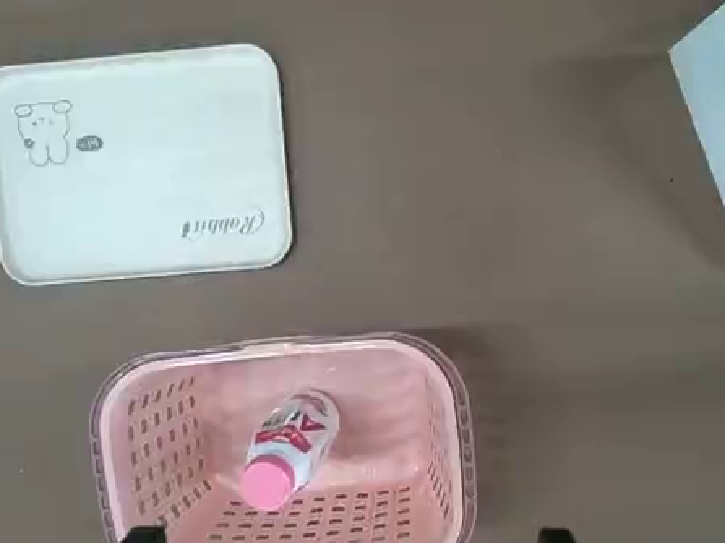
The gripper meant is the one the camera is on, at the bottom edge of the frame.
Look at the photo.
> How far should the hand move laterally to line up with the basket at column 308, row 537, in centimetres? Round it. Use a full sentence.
With respect to the gripper tips, the lateral displacement of the basket at column 308, row 537 is 7 centimetres left.
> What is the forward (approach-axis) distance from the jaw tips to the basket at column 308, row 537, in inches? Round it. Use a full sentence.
Ignoring sideways offset, the basket at column 308, row 537 is ahead of the fingertips along the gripper's pointing direction by 16 inches.
